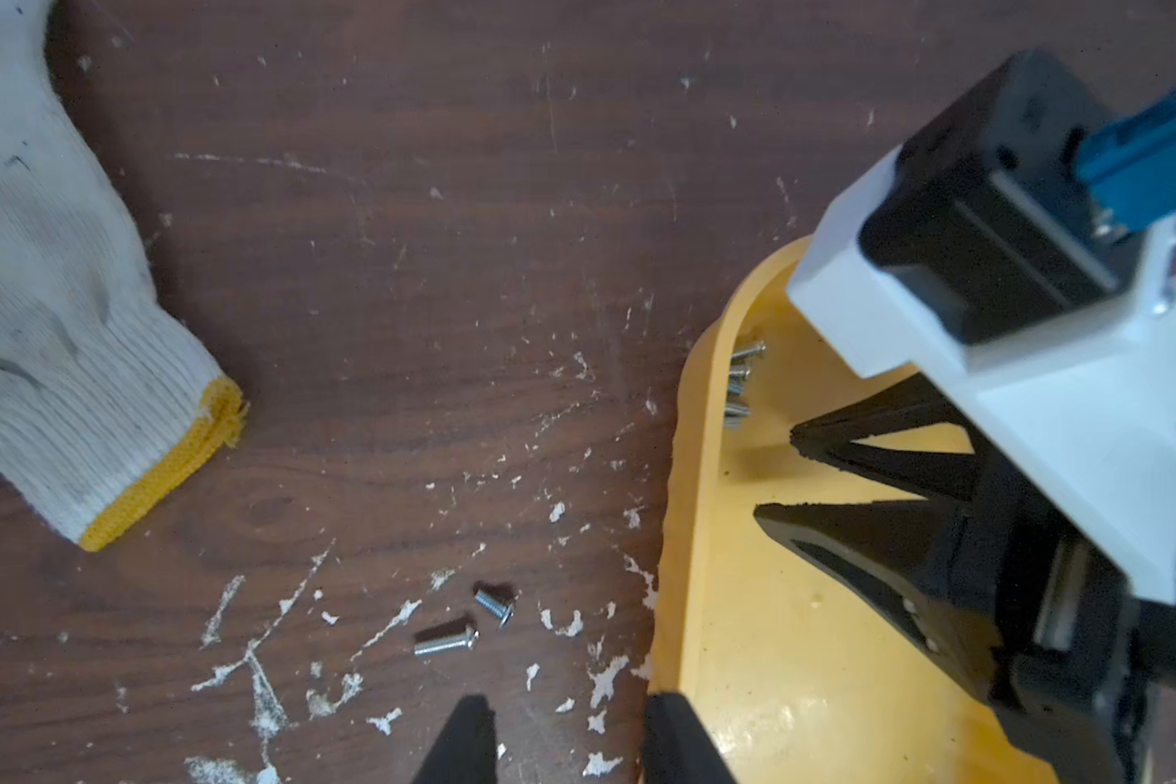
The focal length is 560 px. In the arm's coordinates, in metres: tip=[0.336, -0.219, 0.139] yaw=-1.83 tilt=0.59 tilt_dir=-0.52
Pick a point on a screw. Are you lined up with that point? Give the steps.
Screw: at (459, 639)
Spot straight below the gripper: (507, 578)
Error right in the picture ~ -0.019 m
Error up in the picture ~ -0.019 m
Picture right, in the arm's axes = (cos(yaw), sin(yaw)) = (cos(-1.83), sin(-1.83)) = (-0.256, -0.967)
Picture up, in the arm's axes = (-sin(yaw), cos(yaw)) = (0.967, -0.256)
Move = error right * picture right + error up * picture up = -0.019 * (-0.256, -0.967) + (-0.019) * (0.967, -0.256) = (-0.014, 0.023) m
Goal = tip + move = (0.336, -0.219) + (-0.014, 0.023) = (0.322, -0.196) m
Distance to move = sqrt((-0.014)**2 + 0.023**2) = 0.027 m
Lined up (within 0.02 m)? 0.027 >= 0.02, so no
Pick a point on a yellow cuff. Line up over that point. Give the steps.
Yellow cuff: at (221, 418)
Spot straight below the gripper: (507, 578)
Error right in the picture ~ -0.103 m
Error up in the picture ~ 0.057 m
Picture right, in the arm's axes = (cos(yaw), sin(yaw)) = (cos(-1.83), sin(-1.83)) = (-0.256, -0.967)
Picture up, in the arm's axes = (-sin(yaw), cos(yaw)) = (0.967, -0.256)
Move = error right * picture right + error up * picture up = -0.103 * (-0.256, -0.967) + 0.057 * (0.967, -0.256) = (0.081, 0.085) m
Goal = tip + move = (0.336, -0.219) + (0.081, 0.085) = (0.417, -0.134) m
Distance to move = sqrt(0.081**2 + 0.085**2) = 0.117 m
Lined up before the move (within 0.02 m)? 0.117 >= 0.02, so no
